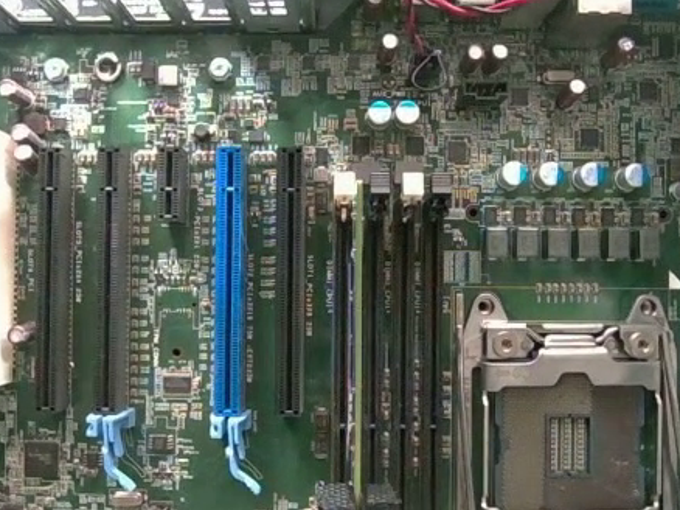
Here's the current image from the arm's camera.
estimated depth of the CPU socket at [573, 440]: 20.7 cm
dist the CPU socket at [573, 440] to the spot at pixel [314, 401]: 8.9 cm
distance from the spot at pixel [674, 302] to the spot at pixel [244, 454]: 15.7 cm
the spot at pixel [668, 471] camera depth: 20.7 cm
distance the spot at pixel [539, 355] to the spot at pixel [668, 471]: 6.1 cm
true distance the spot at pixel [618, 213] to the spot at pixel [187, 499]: 17.9 cm
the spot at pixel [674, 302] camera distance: 21.3 cm
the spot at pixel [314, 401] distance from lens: 21.0 cm
